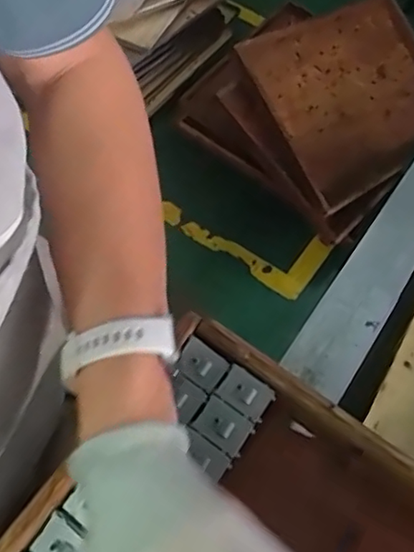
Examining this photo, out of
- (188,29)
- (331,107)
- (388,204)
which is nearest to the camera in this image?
(388,204)

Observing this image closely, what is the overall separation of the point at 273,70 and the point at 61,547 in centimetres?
99.6

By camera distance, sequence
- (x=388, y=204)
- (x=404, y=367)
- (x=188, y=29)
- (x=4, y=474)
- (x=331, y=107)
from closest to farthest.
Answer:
(x=4, y=474), (x=404, y=367), (x=388, y=204), (x=331, y=107), (x=188, y=29)

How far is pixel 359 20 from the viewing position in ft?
4.37

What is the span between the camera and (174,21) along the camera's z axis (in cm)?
118.9

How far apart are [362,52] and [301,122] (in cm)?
25.5

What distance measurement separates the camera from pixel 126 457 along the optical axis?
25.4cm

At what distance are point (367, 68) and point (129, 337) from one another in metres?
1.19

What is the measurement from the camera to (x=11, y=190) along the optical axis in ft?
0.80

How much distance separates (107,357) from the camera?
276 millimetres

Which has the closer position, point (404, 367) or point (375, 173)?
point (404, 367)

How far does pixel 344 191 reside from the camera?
114.7cm

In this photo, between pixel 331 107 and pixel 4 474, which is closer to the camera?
pixel 4 474

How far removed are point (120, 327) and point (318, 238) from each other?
923 mm

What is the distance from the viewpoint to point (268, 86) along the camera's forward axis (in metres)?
1.13

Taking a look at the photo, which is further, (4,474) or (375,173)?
(375,173)

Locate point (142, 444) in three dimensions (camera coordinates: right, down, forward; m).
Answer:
(-0.027, 0.071, 0.260)

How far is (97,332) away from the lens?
280mm

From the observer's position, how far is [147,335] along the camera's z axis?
0.28 meters

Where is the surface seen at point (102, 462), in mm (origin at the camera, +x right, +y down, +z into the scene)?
(-43, 75, 253)

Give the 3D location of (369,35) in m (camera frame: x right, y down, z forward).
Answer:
(0.391, -0.576, 1.285)

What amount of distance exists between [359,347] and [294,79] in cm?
90.0

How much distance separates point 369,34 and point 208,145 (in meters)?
0.48
